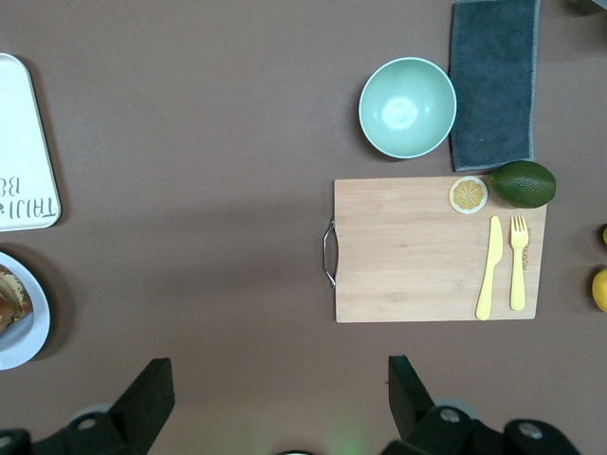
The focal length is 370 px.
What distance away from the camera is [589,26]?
0.519 metres

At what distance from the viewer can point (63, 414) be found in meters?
0.672

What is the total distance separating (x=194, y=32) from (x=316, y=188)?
0.290m

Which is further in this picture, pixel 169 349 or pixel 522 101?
pixel 169 349

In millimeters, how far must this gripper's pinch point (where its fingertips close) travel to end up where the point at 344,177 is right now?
437

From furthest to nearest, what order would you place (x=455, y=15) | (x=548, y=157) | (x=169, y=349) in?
(x=169, y=349) → (x=548, y=157) → (x=455, y=15)

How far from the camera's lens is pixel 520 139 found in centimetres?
55.1

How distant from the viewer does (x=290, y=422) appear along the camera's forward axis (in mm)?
658

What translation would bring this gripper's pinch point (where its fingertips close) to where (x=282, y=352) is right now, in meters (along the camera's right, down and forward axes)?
(-0.029, 0.153, 0.468)

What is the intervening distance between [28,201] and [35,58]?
221mm

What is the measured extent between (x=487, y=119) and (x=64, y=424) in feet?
2.960

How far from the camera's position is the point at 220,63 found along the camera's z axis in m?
0.542

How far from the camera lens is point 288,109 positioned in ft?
1.814

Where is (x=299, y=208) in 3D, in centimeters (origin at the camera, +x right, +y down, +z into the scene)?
(-1.0, -3.3, 58.3)

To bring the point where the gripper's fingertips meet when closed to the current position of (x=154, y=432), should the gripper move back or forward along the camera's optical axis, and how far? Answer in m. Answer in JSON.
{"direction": "back", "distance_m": 0.032}

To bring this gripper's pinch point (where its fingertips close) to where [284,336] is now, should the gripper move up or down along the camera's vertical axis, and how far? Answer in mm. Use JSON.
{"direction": "down", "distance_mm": 123}

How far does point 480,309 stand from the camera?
596 millimetres

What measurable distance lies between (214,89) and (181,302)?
35.0cm

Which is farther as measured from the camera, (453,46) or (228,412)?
(228,412)

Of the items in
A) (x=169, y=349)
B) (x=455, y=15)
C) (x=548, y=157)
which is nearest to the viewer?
(x=455, y=15)

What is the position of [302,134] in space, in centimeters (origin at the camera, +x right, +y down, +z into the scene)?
(-0.5, -14.5, 56.0)

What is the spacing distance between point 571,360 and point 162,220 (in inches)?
28.55

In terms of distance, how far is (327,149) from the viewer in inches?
22.18

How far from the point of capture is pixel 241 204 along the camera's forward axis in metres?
0.584

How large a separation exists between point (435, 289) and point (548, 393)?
0.286 meters

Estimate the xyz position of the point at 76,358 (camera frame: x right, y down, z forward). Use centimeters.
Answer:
(-40.9, 23.2, 64.9)
